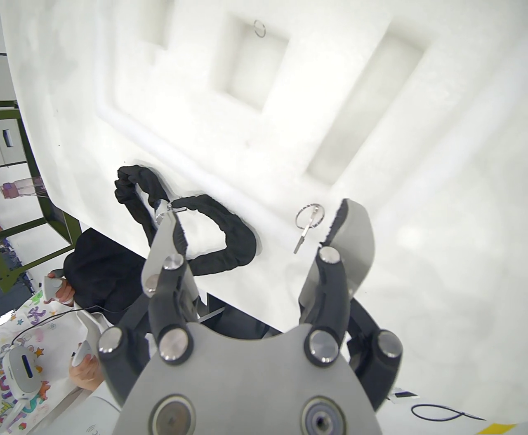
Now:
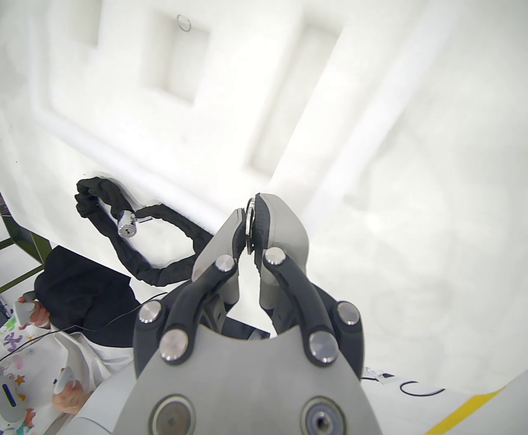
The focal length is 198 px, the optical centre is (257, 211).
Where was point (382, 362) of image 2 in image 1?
[410, 382]
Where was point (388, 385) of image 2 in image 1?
[399, 405]
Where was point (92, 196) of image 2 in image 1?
[130, 183]
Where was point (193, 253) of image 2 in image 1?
[224, 247]
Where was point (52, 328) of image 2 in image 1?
[75, 306]
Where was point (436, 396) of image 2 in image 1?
[449, 422]
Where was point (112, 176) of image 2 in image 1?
[153, 166]
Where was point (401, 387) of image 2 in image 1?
[413, 409]
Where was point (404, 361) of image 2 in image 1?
[434, 383]
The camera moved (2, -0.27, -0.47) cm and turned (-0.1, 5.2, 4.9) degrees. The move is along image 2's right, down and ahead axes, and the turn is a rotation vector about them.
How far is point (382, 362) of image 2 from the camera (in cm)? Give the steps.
Match in image 1: (410, 382)
Lens distortion: too large to triangulate
Depth ≈ 22.8 cm
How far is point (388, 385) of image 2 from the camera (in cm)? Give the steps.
Match in image 1: (399, 405)
Lens distortion: too large to triangulate
Depth ≈ 99.3 cm
